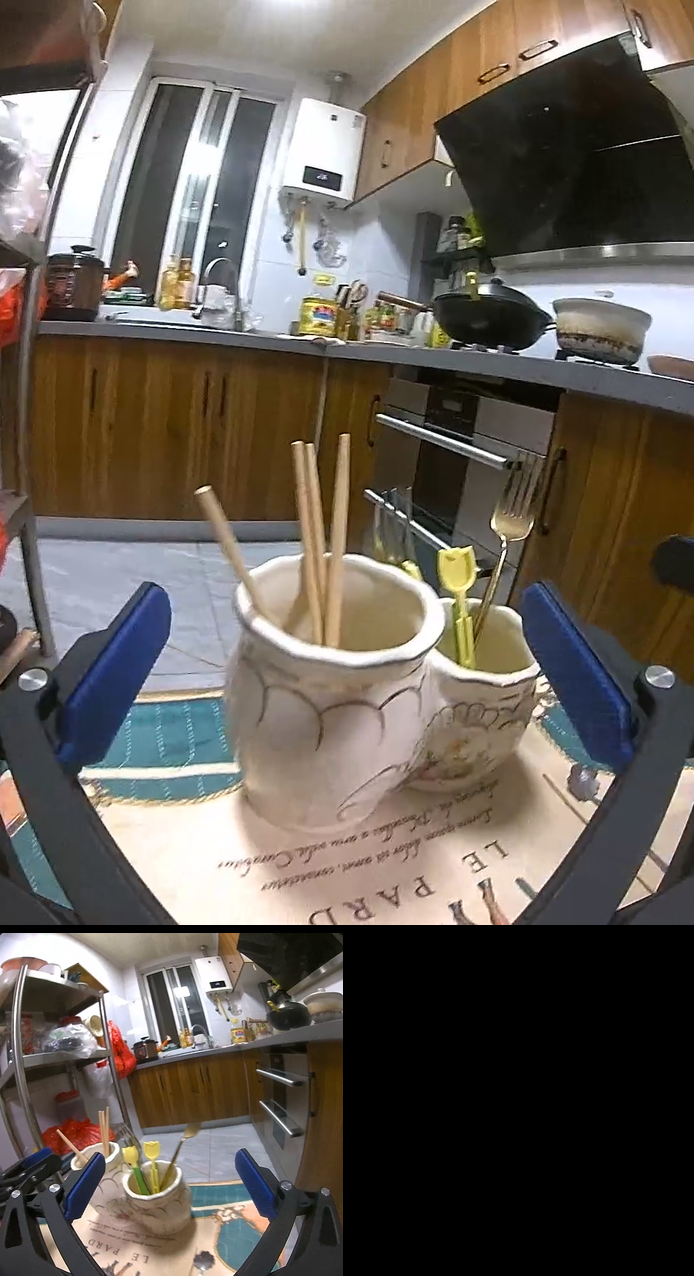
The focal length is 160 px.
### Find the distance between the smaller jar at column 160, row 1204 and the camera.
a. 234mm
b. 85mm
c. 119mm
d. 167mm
d.

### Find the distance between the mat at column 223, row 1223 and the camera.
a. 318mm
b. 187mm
b.

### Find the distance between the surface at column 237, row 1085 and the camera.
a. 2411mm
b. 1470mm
b.

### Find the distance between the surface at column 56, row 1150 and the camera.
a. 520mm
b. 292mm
a.

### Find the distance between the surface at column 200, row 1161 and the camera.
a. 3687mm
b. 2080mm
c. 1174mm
c.

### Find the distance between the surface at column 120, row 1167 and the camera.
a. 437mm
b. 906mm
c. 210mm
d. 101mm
c.

